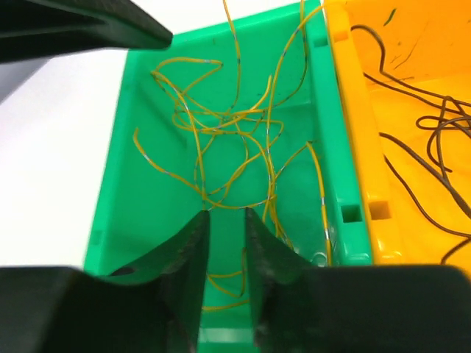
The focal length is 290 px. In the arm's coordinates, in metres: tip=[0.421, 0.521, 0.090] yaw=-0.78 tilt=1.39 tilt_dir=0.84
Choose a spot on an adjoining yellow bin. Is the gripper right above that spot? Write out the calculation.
Adjoining yellow bin: pixel (425, 33)
Going straight down, the gripper lands at: (248, 242)
Offset right in the image ≈ 0.120 m
Offset up in the image ≈ 0.095 m
Image right, in the arm's axes = (cos(yaw), sin(yaw)) = (cos(-0.78), sin(-0.78)) = (0.711, -0.703)
Image up, in the arm's axes = (-sin(yaw), cos(yaw)) = (0.703, 0.711)
Move = offset right × image right + offset up × image up = 0.120 × (0.711, -0.703) + 0.095 × (0.703, 0.711) = (0.152, -0.017) m
Goal = tip + move = (0.421, 0.521) + (0.152, -0.017) = (0.573, 0.504) m
Distance to move = √(0.152² + (-0.017)²) = 0.153 m
Lined up (within 0.02 m)? 0.153 ≥ 0.02, so no
